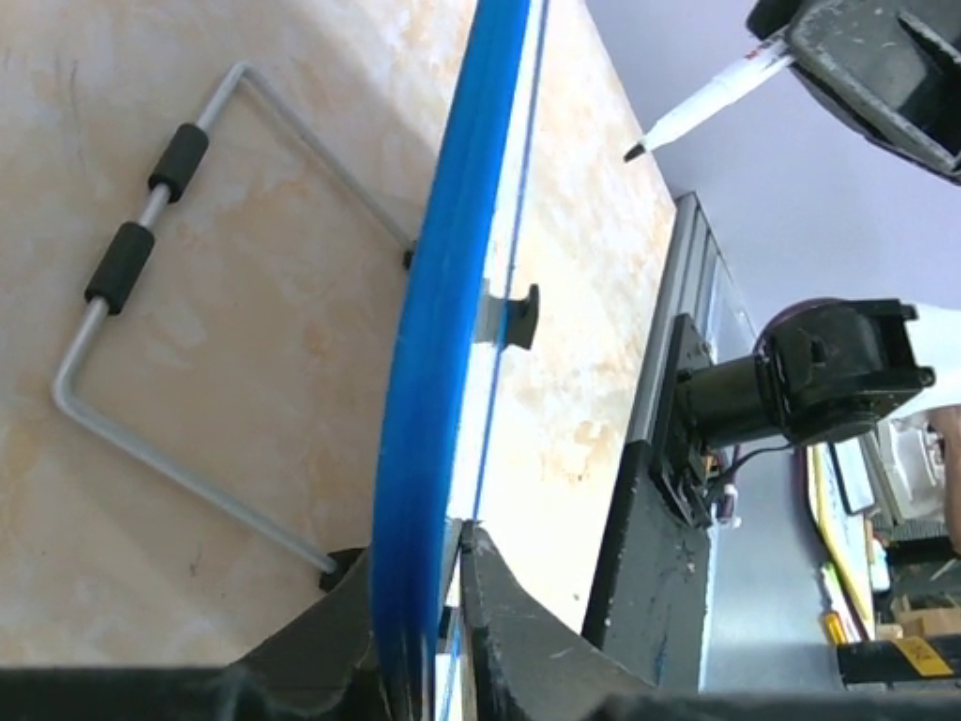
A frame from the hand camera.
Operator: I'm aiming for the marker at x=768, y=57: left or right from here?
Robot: Easy: right.
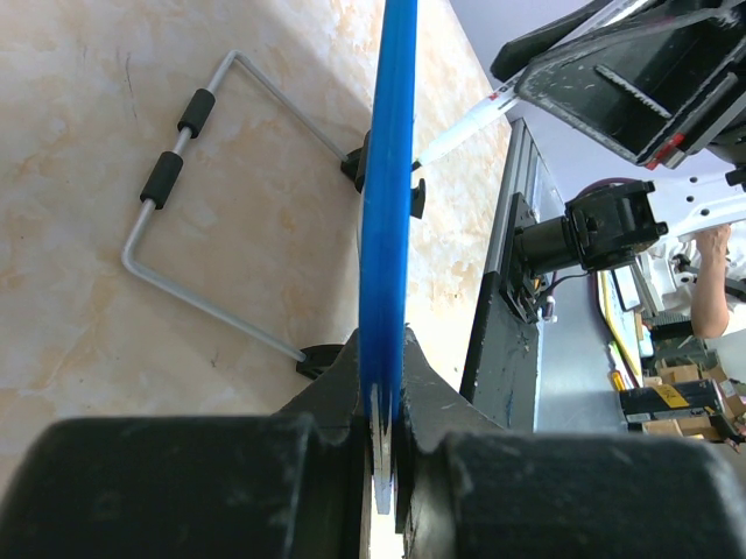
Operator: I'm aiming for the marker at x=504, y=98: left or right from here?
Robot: Easy: right.
